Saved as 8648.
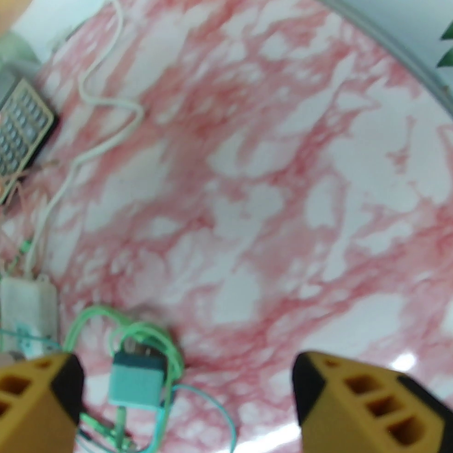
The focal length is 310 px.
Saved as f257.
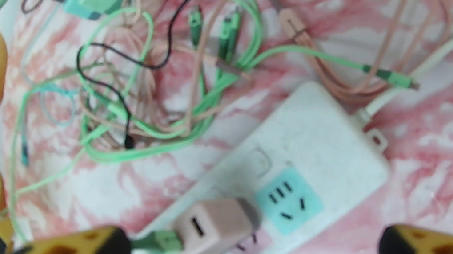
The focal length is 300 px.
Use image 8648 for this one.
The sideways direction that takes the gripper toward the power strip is left.
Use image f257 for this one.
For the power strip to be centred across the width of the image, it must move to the left.
